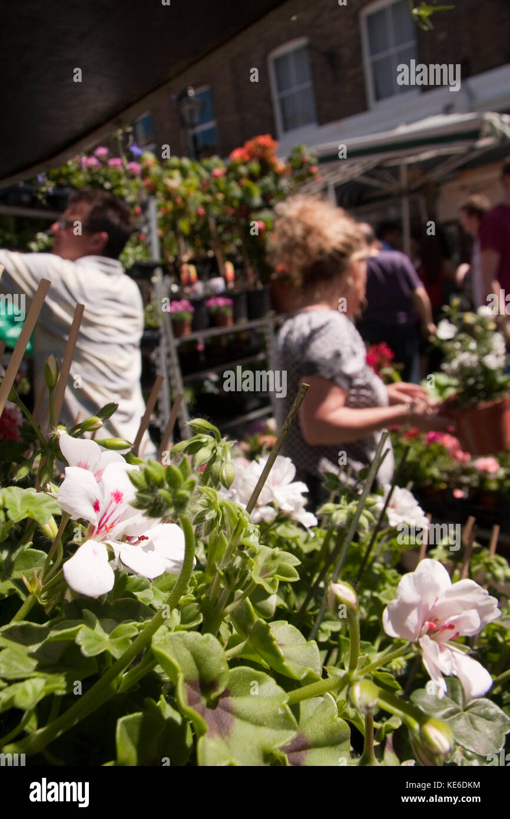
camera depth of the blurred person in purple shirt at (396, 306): 179.3 in.
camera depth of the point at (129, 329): 96.7 in.
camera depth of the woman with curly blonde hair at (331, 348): 84.3 in.
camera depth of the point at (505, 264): 157.3 in.
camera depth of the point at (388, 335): 184.0 in.
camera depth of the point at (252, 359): 188.6 in.
